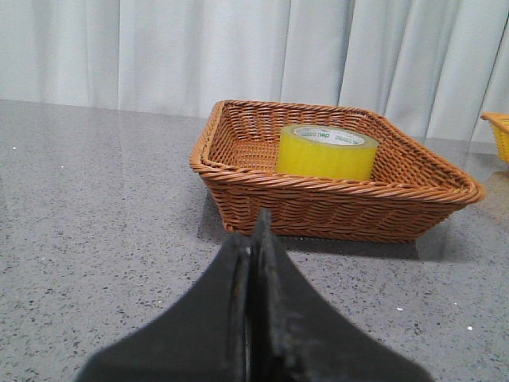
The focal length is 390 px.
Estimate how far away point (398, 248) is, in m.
0.343
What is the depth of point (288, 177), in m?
0.295
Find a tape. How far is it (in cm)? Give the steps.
Pixel: (313, 150)
Endpoints: (279, 146), (374, 158)
Span in the image = √((374 − 279)² + (158 − 146)²) = 96 px
True span ≈ 10.3 cm
Distance = focal length × true span ÷ span in the image = 390 × 10.3 ÷ 96 = 41.8 cm
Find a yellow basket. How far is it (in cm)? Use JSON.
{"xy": [497, 121], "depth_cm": 60.2}
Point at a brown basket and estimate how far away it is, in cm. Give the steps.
Pixel: (416, 189)
Endpoints: (190, 164), (475, 180)
Span in the image = √((475 − 190)² + (180 − 164)²) = 285 px
True span ≈ 23.7 cm
Distance = focal length × true span ÷ span in the image = 390 × 23.7 ÷ 285 = 32.4 cm
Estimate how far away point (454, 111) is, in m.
0.781
